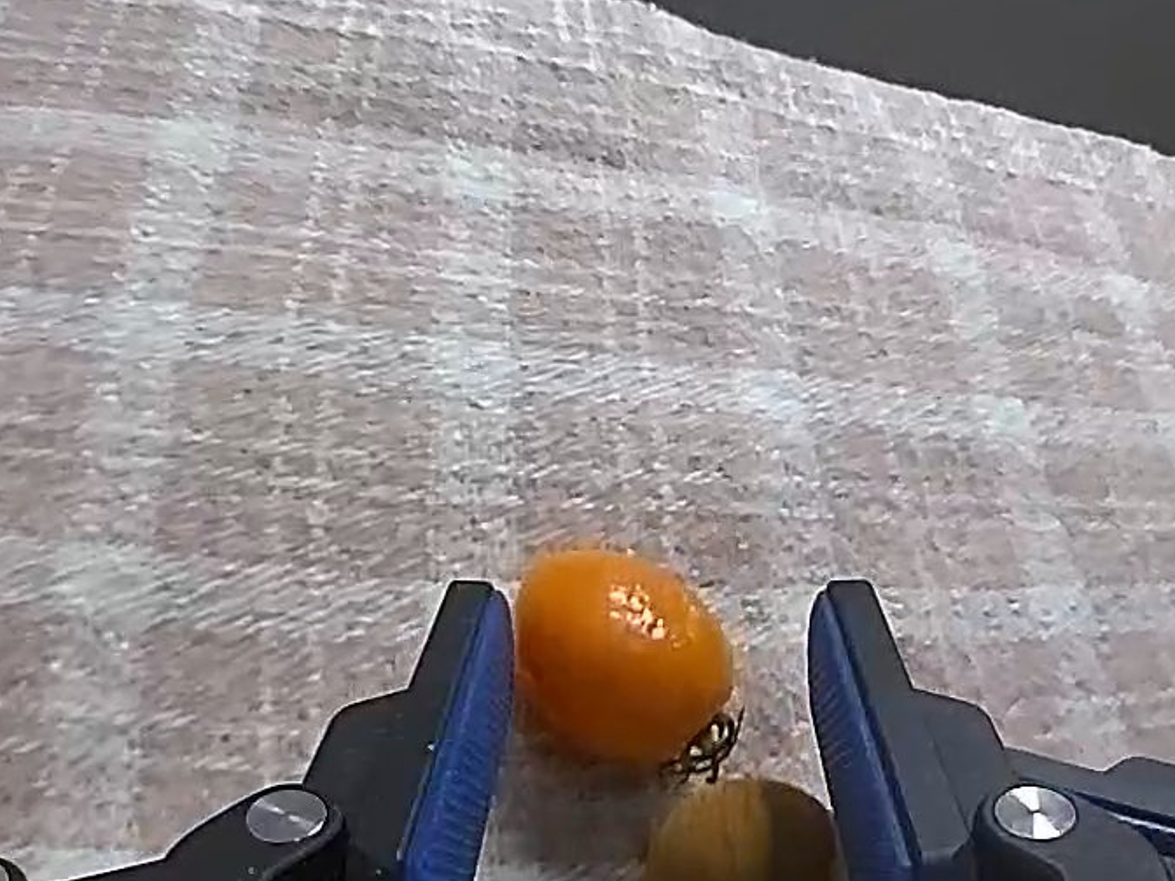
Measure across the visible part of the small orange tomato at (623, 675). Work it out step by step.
Actual span ~ 2.5 cm
Edge pixels: (623, 554), (623, 763)
Span in the image = 763 - 554 = 209 px
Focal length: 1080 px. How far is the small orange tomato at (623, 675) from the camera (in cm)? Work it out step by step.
Distance from the camera = focal length * actual span / span in the image = 1080 * 2.5 / 209 = 12.9 cm
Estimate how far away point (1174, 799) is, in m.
0.10
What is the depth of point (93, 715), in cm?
10.8
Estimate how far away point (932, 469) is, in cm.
17.8
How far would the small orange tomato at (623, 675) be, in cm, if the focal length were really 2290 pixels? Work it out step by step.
Distance from the camera = focal length * actual span / span in the image = 2290 * 2.5 / 209 = 27.4 cm
